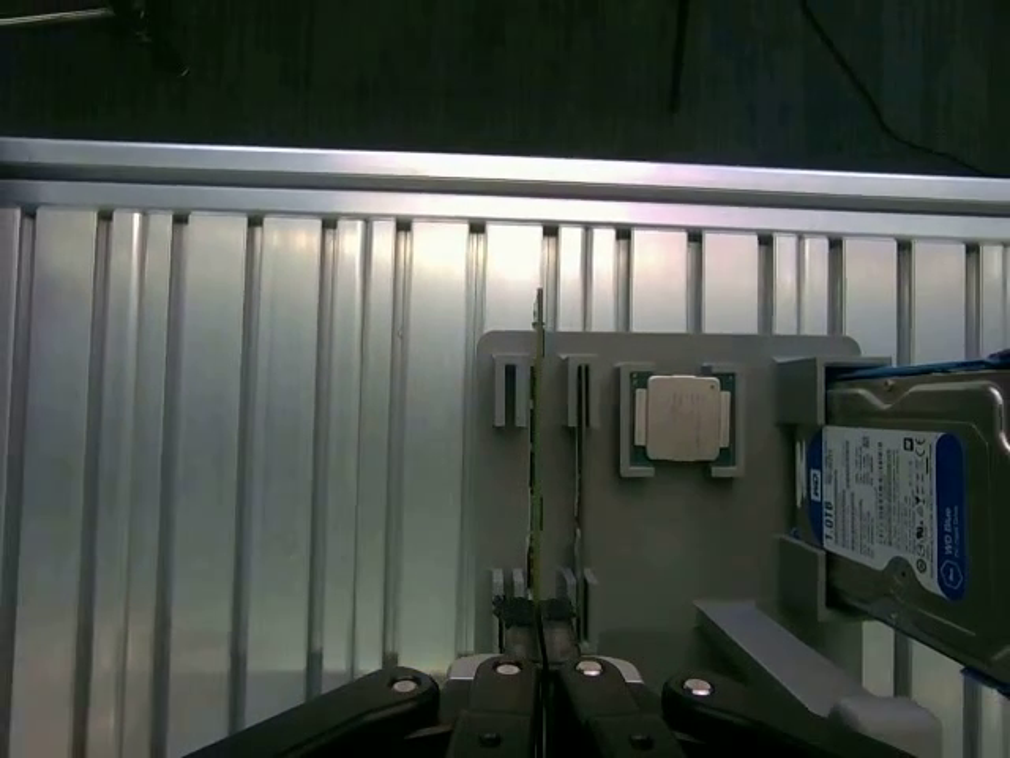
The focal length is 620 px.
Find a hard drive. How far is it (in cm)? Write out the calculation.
Location: (903, 501)
Endpoints: (903, 368), (903, 630)
Apparent size = 630 − 368 = 262 px
Physical size ≈ 10.4 cm
Distance = focal length × physical size ÷ apparent size = 620 × 10.4 ÷ 262 = 24.6 cm
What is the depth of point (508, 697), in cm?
9.6
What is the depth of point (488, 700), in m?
0.095
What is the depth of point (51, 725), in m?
0.317
